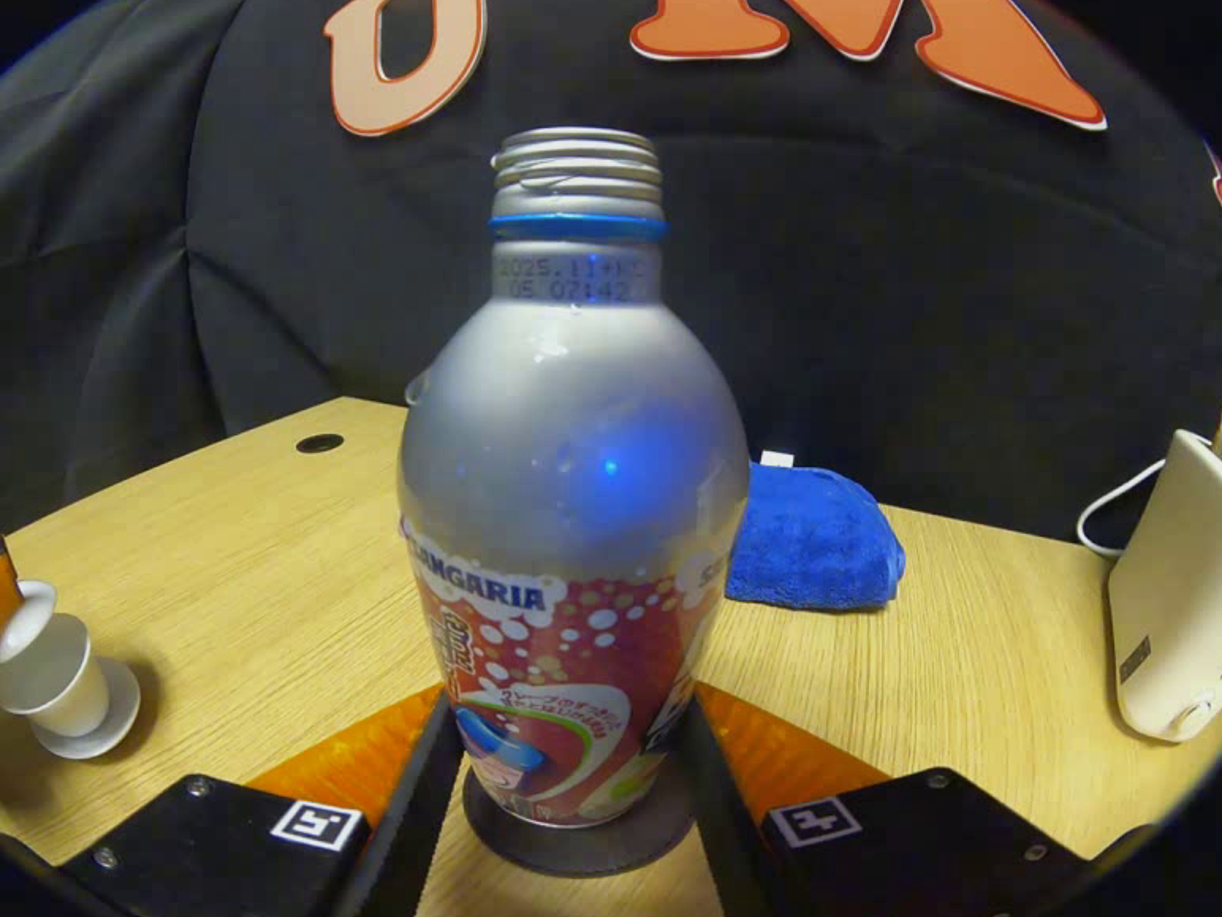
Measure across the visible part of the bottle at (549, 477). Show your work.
Physical size: about 6.0 cm
Edges: (399, 477), (747, 477)
Size in pixels = 747 - 399 = 348 px
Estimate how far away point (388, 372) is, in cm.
63.5
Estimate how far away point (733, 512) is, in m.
0.09
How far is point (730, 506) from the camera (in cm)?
8.4
